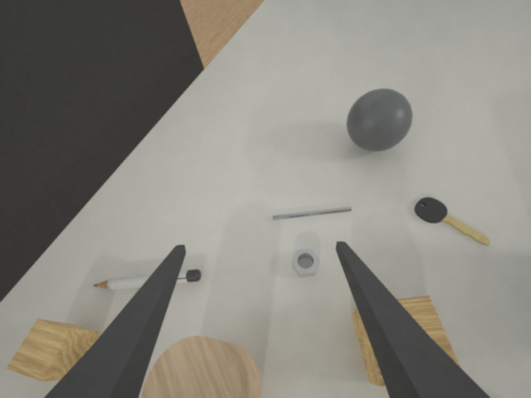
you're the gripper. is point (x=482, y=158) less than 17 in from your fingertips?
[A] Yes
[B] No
[A]
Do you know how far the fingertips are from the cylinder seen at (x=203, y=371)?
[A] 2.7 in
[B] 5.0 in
[A]
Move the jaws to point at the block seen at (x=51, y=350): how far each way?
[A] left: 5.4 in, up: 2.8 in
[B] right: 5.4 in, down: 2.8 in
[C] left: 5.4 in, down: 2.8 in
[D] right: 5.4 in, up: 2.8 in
[C]
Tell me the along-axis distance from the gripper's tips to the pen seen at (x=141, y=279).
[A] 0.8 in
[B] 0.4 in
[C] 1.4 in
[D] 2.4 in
[C]
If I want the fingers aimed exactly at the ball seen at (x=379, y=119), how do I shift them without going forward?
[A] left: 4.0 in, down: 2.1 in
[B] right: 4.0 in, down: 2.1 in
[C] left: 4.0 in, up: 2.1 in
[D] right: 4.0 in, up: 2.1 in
[D]
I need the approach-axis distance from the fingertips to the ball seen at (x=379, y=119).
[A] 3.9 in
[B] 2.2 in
[A]
